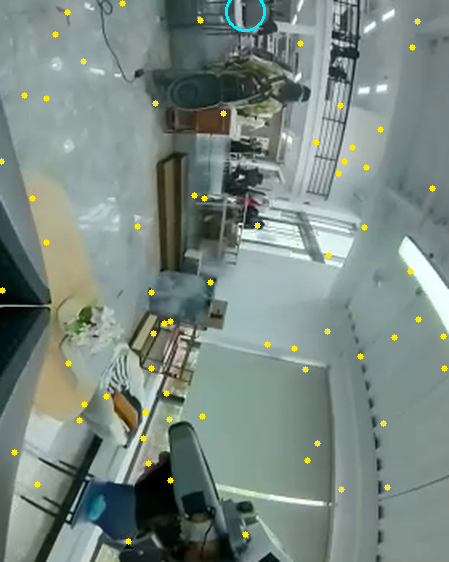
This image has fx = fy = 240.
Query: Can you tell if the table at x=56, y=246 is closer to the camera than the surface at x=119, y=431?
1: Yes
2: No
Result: 1
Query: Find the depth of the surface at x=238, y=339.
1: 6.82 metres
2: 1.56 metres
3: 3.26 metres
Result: 3
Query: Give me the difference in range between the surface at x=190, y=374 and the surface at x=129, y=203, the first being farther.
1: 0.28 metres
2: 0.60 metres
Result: 2
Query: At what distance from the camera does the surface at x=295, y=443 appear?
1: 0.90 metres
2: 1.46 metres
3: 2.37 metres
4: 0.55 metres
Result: 3
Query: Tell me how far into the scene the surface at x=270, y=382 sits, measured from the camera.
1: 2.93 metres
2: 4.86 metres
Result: 1
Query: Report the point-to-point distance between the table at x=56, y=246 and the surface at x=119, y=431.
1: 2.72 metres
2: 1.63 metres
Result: 2
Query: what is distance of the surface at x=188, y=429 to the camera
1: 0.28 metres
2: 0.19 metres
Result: 2
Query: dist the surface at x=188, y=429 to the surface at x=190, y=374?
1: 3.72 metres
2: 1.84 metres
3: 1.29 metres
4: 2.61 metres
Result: 4
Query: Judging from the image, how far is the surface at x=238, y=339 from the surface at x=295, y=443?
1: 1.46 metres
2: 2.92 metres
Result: 1
